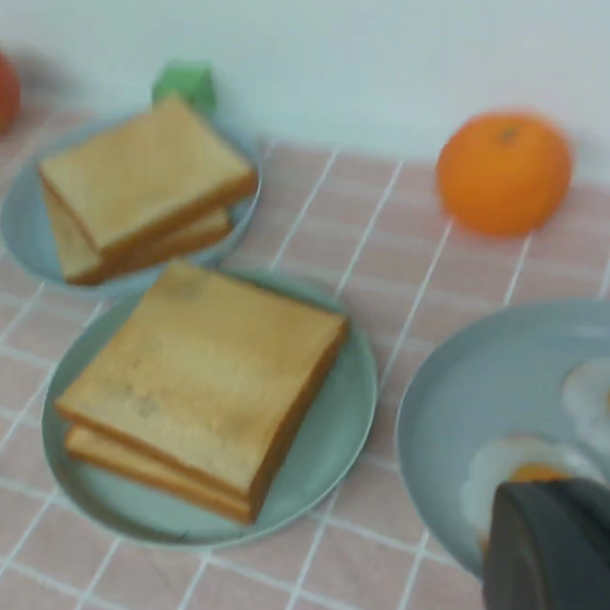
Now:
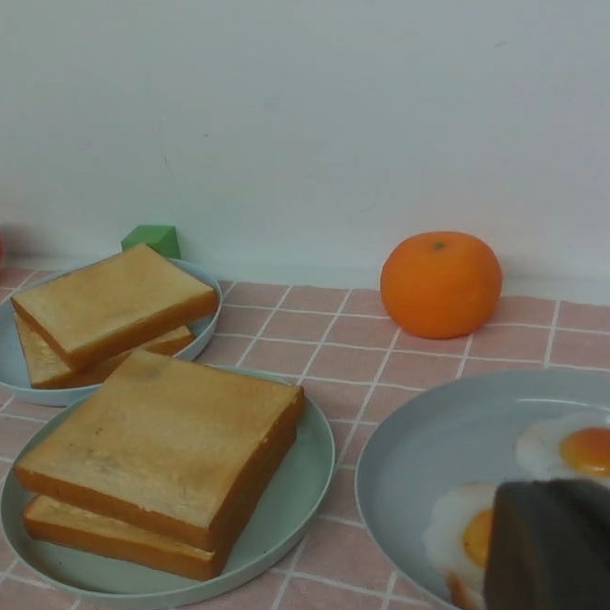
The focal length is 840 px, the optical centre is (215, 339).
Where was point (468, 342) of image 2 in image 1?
[526, 242]
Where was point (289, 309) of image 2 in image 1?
[333, 185]
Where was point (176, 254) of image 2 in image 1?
[211, 102]
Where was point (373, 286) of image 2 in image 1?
[428, 163]
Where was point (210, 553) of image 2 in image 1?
[249, 505]
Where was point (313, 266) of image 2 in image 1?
[361, 126]
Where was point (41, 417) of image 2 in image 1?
[76, 310]
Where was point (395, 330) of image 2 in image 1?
[448, 221]
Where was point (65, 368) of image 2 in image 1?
[97, 260]
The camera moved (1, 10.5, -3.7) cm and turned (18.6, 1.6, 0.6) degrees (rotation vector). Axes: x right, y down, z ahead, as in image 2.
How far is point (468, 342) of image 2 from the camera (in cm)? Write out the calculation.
In image 1: (526, 242)
Lens distortion: small
With the camera's turn undone = (526, 242) rotated by (-18.6, -1.6, -0.6) degrees = (504, 514)
Shift in y = 514 − 342 = 172 px
Pixels from centre = 514 − 339 = 175 px
Depth = (focal length × move down − pixels from centre × move ahead) / shift = (840 × 10.5 − 175 × (-3.7)) / 172 = (8820 − (-647.5)) / 172 = 9467.5 / 172 = 55.0 cm
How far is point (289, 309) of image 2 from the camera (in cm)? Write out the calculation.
In image 1: (333, 185)
Lens distortion: small
With the camera's turn undone = (333, 185) rotated by (-18.6, -1.6, -0.6) degrees = (308, 459)
Shift in y = 459 − 309 = 150 px
Pixels from centre = 459 − 339 = 120 px
Depth = (focal length × move down − pixels from centre × move ahead) / shift = (840 × 10.5 − 120 × (-3.7)) / 150 = (8820 − (-444)) / 150 = 9264 / 150 = 61.8 cm
